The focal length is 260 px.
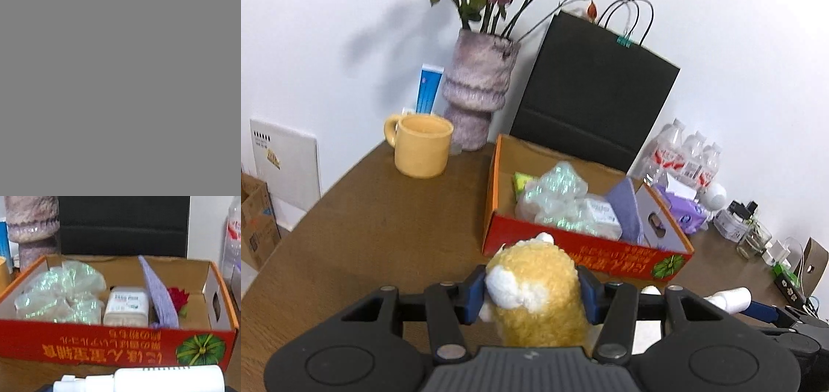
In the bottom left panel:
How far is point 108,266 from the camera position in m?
0.505

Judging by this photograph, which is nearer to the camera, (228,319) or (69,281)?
(228,319)

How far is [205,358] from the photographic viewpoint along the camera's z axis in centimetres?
29.5

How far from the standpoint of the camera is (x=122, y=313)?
370 millimetres

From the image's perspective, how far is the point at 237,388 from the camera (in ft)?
0.934

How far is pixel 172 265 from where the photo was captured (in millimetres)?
482

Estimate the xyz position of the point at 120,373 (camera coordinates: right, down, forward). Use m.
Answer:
(0.000, 0.040, 0.128)

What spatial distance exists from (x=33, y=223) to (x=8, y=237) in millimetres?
83

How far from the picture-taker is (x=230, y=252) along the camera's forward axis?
515 mm

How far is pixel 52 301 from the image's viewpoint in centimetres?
34.4

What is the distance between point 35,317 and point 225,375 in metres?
0.256

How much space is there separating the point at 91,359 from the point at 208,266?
280 mm

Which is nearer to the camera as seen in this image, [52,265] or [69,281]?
[69,281]

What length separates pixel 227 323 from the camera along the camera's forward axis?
309mm

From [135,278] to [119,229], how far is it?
99 millimetres

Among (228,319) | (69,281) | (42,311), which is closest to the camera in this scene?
(228,319)

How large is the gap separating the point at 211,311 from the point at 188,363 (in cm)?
13.9

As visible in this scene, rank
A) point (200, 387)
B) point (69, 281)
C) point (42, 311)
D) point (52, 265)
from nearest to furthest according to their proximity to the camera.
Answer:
point (200, 387) < point (42, 311) < point (69, 281) < point (52, 265)

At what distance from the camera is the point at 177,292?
0.433 m

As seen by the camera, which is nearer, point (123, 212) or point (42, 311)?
point (42, 311)

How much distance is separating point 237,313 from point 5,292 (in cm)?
39.1

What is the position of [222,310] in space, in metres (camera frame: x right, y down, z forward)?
(0.141, 0.020, 0.346)

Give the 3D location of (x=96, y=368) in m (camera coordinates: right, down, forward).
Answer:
(-0.031, 0.095, 0.328)
